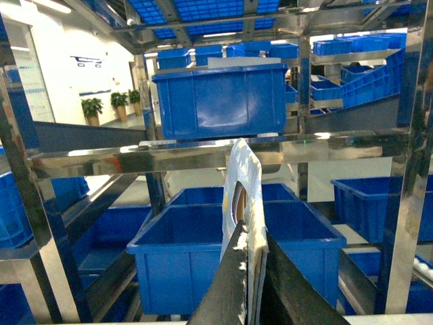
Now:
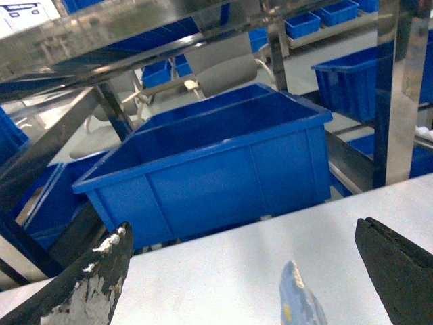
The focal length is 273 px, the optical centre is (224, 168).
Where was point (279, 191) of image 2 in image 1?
hidden
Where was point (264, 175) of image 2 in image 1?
hidden
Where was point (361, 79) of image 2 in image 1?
[373, 207]
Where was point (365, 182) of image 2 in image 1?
[367, 303]
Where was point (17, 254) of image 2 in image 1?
[67, 294]
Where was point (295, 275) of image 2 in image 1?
out of view
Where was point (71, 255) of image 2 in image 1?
[95, 305]
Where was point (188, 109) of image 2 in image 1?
[218, 191]
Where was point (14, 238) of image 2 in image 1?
[70, 280]
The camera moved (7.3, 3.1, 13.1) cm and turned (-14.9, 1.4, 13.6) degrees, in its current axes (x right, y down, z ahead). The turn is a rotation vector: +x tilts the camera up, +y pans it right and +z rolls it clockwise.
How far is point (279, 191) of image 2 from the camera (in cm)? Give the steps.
In image 1: hidden, so can't triangulate
Depth by eye: about 49.9 cm
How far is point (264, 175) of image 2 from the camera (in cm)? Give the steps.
In image 1: hidden, so can't triangulate
Depth by eye: about 48.3 cm
